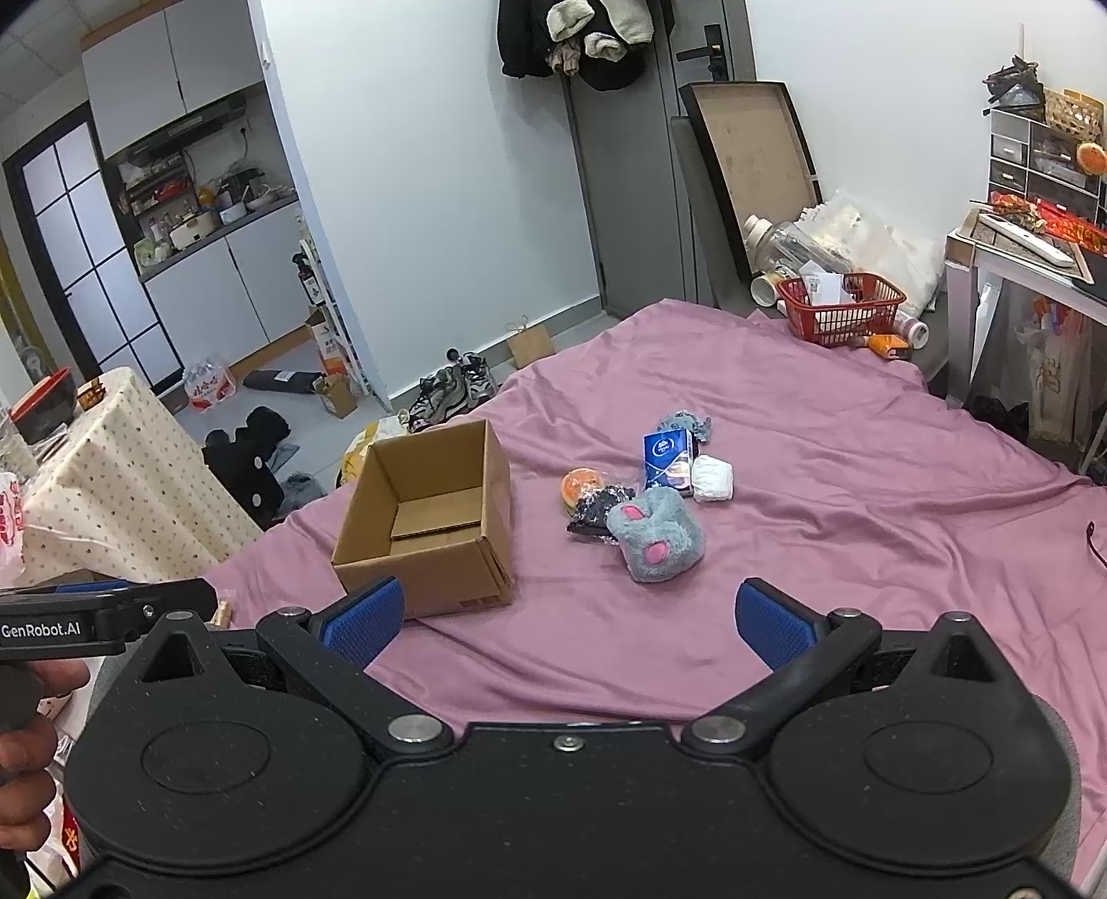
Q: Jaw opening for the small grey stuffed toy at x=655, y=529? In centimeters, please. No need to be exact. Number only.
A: 7
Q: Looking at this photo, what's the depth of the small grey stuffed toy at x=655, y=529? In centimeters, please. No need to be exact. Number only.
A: 43
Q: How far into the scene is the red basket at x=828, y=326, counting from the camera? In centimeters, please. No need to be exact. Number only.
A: 72
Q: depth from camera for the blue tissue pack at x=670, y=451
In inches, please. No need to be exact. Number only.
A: 22
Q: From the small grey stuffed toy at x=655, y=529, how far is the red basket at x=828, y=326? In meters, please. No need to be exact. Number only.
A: 0.52
